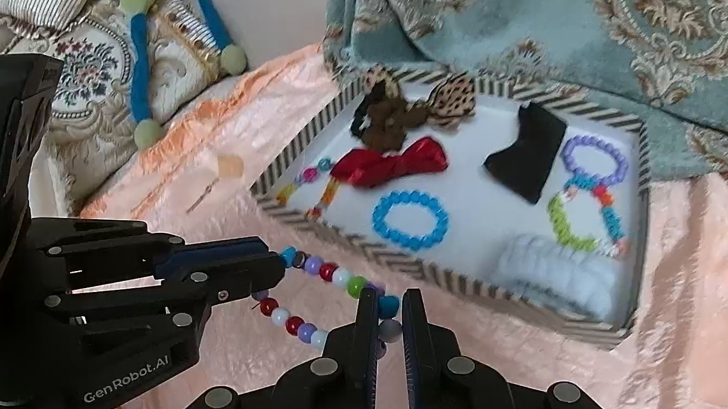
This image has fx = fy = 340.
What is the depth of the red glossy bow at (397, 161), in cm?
31.7
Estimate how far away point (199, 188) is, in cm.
39.0
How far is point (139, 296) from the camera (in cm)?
9.4
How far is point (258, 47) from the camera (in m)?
0.67
